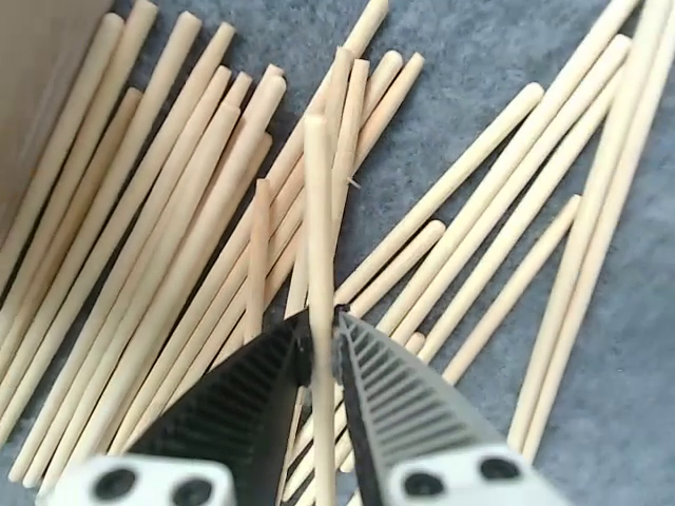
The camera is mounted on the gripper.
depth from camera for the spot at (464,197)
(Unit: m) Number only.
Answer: 0.145
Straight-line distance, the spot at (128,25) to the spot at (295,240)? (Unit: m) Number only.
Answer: 0.076
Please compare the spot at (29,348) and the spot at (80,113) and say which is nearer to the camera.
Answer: spot at (80,113)
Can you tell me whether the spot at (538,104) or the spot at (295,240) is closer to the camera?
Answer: spot at (538,104)
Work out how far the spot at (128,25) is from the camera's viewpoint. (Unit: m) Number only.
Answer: 0.131
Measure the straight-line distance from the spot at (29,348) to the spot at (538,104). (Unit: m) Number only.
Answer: 0.189
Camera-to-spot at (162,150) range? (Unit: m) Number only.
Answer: 0.142
